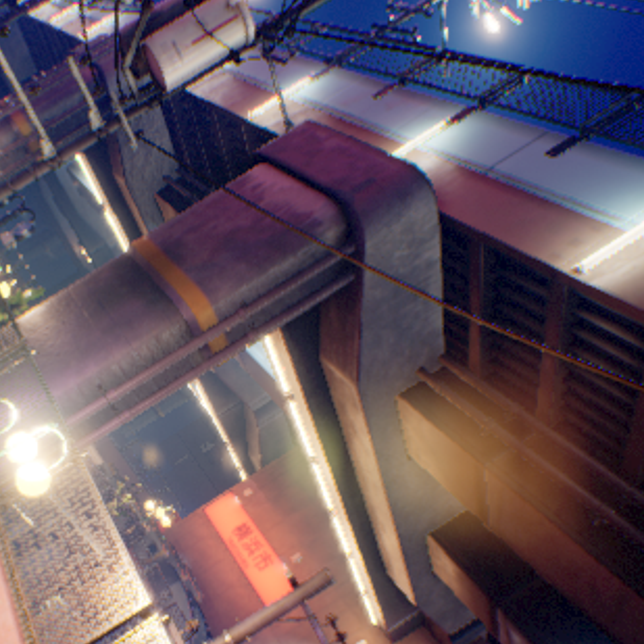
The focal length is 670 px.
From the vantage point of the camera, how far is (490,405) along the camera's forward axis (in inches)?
541

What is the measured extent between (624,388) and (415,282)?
3.85 metres

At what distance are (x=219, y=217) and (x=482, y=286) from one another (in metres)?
4.94

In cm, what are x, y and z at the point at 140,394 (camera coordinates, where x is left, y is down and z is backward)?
(325, 130, -1162)

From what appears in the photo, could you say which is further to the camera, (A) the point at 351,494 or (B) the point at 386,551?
(B) the point at 386,551

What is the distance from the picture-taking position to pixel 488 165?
13456 millimetres

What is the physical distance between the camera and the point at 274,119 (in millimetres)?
17635

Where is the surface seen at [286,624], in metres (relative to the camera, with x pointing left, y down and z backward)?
(1.26, 11.67, -24.42)

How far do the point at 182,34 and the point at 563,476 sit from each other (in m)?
9.22

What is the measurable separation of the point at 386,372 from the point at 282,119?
282 inches

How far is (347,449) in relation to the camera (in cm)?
1671

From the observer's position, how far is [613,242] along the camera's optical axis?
1087 centimetres

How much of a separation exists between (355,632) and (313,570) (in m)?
3.19

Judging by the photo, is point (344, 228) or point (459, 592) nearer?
point (344, 228)

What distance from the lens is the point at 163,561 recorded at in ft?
74.1

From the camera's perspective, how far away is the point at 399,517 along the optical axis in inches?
659

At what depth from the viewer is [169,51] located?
10.8 m

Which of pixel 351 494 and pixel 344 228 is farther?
pixel 351 494

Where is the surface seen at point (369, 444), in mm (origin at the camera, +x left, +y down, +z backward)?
(-998, 2747, -14875)

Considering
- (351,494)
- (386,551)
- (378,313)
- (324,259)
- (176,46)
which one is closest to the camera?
(176,46)

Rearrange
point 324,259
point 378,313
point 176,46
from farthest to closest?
1. point 378,313
2. point 324,259
3. point 176,46

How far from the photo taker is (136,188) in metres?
24.1

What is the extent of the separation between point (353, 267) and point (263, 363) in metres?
12.5
